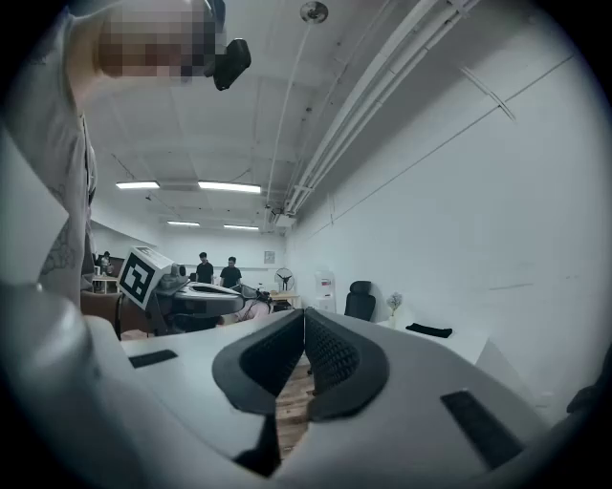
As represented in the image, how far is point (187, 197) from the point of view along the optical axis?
12.362 ft

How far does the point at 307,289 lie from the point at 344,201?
2.451 metres

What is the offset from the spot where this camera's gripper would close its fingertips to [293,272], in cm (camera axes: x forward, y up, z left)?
(488.2, -108.7, 45.4)

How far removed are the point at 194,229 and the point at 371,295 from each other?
6.647 m

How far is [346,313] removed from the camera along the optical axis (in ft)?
5.450

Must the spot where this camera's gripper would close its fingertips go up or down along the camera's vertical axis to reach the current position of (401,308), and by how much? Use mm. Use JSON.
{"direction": "down", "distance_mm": 586}

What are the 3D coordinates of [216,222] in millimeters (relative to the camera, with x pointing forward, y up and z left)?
(5219, 728, 3577)

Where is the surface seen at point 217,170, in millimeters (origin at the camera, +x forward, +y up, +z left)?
(3008, 1706, 2162)

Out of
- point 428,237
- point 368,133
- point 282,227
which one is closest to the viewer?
point 428,237

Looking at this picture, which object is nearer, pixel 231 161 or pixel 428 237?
pixel 428 237

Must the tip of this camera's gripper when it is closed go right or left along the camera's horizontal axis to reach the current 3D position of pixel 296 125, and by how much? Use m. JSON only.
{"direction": "left", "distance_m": 0.163}

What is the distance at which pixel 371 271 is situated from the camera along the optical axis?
157.8 centimetres

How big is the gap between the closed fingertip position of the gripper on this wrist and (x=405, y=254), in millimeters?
1395

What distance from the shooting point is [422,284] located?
3.192 feet

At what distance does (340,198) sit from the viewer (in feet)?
7.640

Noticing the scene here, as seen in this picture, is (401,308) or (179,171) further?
(179,171)

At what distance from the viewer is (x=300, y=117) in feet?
6.845

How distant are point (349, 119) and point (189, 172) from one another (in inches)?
150.44

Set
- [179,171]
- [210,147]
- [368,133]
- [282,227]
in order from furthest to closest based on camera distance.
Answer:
[282,227] > [179,171] > [210,147] > [368,133]

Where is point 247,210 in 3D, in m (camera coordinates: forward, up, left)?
(4.887, 1.059, 2.101)

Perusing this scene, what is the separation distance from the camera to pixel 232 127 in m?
2.057

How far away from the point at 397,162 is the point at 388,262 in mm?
1034

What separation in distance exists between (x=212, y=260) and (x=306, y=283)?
4.066m

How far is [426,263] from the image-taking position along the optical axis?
3.139 ft

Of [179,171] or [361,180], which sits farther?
[179,171]

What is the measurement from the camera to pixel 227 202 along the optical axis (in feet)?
14.113

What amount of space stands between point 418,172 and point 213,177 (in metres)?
4.160
